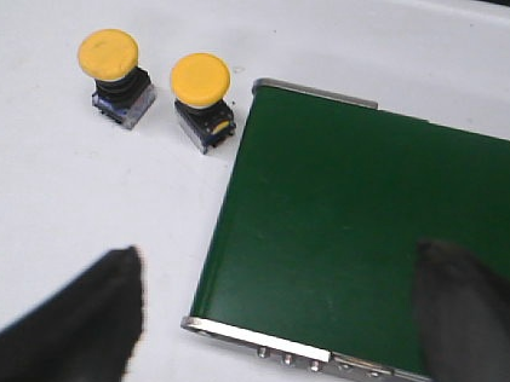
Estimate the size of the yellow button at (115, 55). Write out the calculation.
True size ≈ 3.7 cm
Edge pixels: (78, 55), (137, 55)
Size in the image = 137 - 78 = 59 px
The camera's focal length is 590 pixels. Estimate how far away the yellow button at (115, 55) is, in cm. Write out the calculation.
Depth = focal length · true size / size in the image = 590 · 3.7 / 59 = 37.0 cm
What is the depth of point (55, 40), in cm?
46.9
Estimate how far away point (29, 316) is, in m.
0.089
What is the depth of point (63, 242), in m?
0.399
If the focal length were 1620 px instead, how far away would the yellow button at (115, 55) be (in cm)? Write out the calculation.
Depth = focal length · true size / size in the image = 1620 · 3.7 / 59 = 101.6 cm
